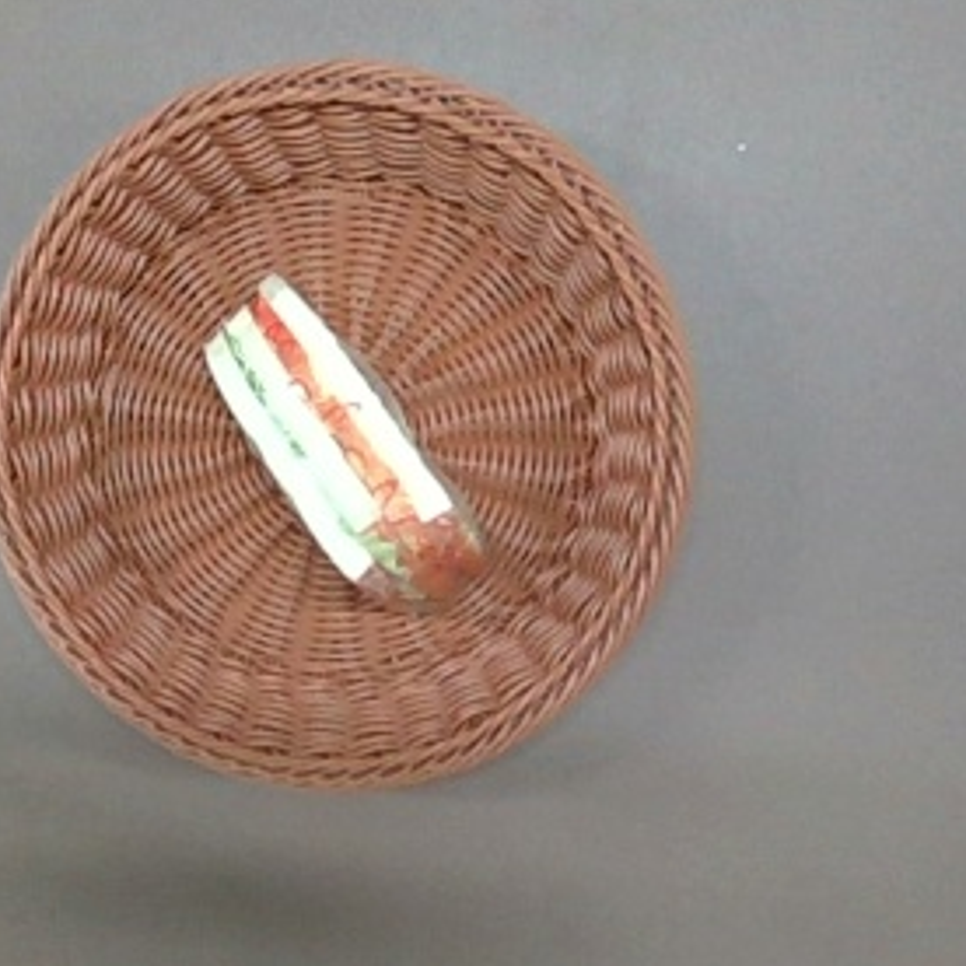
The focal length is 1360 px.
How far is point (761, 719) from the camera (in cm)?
62.9
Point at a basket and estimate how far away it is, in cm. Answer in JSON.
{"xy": [145, 614], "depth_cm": 60.5}
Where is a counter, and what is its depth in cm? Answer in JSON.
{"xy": [946, 89], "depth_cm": 57.2}
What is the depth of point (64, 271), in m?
0.554
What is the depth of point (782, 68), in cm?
57.2
